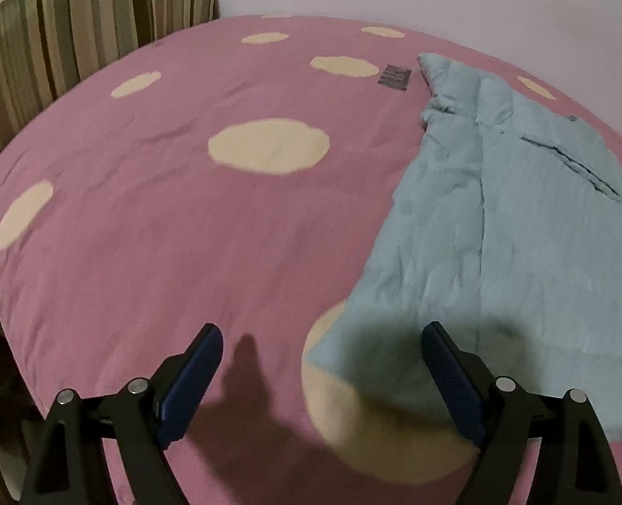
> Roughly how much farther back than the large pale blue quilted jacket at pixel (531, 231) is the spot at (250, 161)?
Relative to the camera, the spot at (250, 161) is deeper than the large pale blue quilted jacket at pixel (531, 231) by 59 mm.
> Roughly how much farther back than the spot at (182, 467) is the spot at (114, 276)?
Relative to the camera, the spot at (114, 276) is deeper than the spot at (182, 467) by 60 mm.
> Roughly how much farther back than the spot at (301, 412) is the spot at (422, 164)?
Relative to the camera, the spot at (422, 164) is deeper than the spot at (301, 412) by 85 mm.
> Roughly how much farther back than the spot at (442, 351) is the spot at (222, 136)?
Relative to the camera, the spot at (222, 136) is deeper than the spot at (442, 351) by 160 mm.
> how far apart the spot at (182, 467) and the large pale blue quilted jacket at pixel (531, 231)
The 3D distance between the spot at (182, 467) and the large pale blue quilted jacket at pixel (531, 231) comes to 272 mm.
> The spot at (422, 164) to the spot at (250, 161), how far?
A string stretched from the spot at (422, 164) to the spot at (250, 161) would measure 141 mm.
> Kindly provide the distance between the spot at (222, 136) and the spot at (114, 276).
Between the spot at (222, 136) and the spot at (114, 276), the distance is 165 mm.
